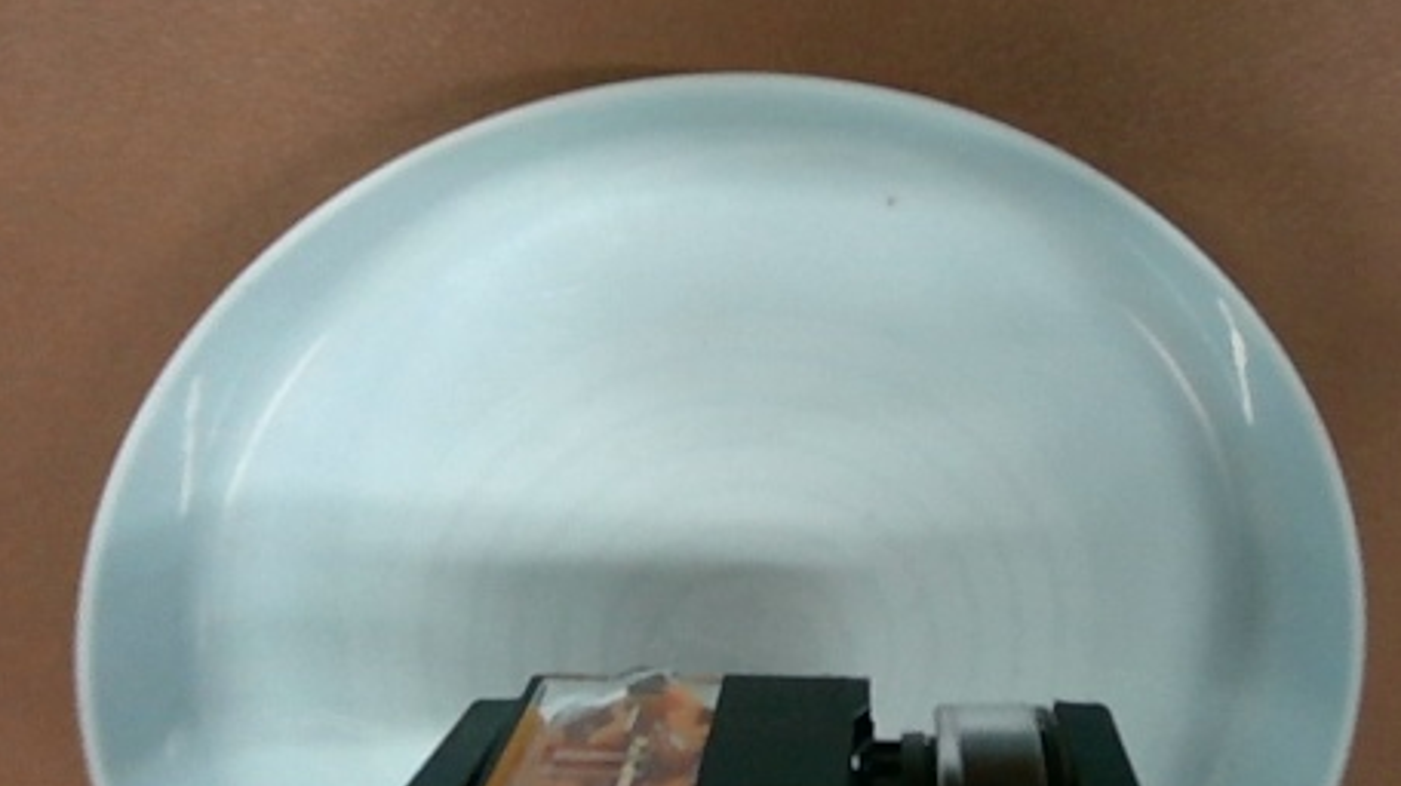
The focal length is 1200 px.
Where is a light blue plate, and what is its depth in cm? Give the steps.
Position in the image: (732, 391)
Edges: (104, 507), (1335, 460)
Apparent size = √((1335 - 104)² + (507 - 460)²) = 1232 px
True size ≈ 16.8 cm
Depth = focal length · true size / apparent size = 1200 · 16.8 / 1232 = 16.4 cm
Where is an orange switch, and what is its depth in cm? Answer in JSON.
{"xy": [622, 784], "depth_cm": 13.1}
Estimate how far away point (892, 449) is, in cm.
18.1
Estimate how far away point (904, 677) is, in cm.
19.1
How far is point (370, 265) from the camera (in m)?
0.159
